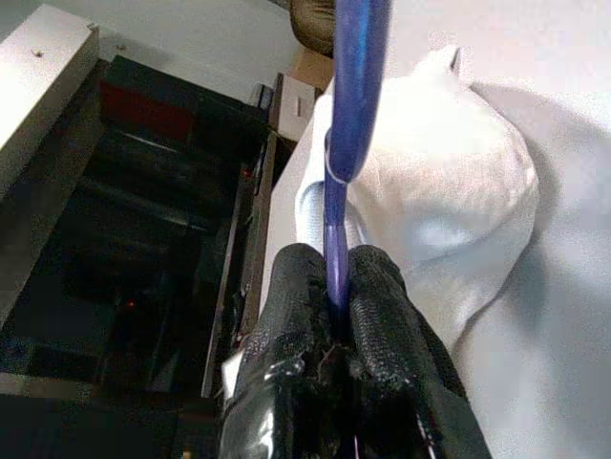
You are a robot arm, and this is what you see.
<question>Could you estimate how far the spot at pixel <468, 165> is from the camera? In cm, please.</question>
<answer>21.4cm</answer>
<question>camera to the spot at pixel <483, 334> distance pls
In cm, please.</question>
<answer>22.6cm</answer>
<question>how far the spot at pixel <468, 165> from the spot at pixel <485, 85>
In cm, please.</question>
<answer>12.1cm</answer>
